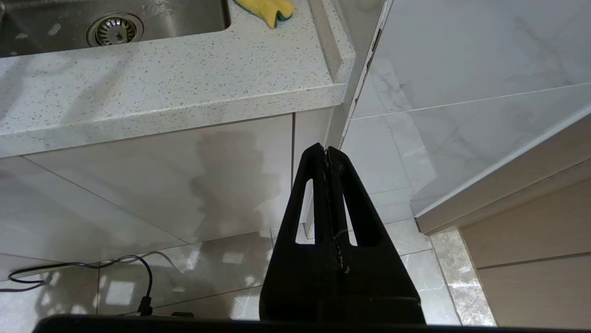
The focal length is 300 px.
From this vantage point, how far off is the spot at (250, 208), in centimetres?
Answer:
Roughly 72.7 centimetres from the viewpoint.
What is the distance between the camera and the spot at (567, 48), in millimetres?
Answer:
Roughly 308 millimetres from the viewpoint.
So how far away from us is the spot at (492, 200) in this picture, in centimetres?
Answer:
The spot at (492, 200) sits about 70.6 centimetres away.
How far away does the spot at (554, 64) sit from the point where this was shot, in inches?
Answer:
That's 13.0 inches.
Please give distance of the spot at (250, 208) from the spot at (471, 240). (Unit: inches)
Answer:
Best guess: 31.7 inches.
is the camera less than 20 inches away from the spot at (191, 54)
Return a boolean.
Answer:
true
